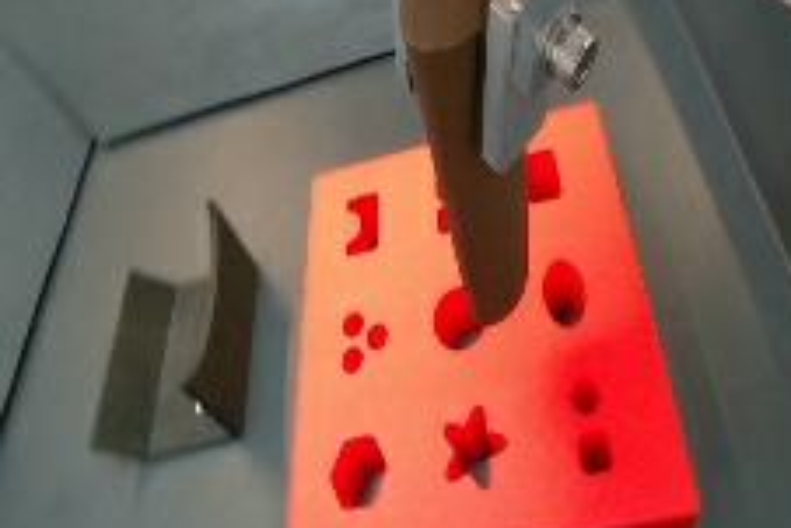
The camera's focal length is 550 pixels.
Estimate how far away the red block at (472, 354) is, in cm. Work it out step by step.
Physical size ≈ 22.7 cm
Opposite edges: (300, 389), (654, 318)
Size in pixels = √((654 − 300)² + (389 − 318)²) = 361 px
Distance = focal length × physical size / size in pixels = 550 × 22.7 / 361 = 34.6 cm
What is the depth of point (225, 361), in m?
0.407
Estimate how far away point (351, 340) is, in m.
0.371
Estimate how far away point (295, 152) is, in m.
0.541
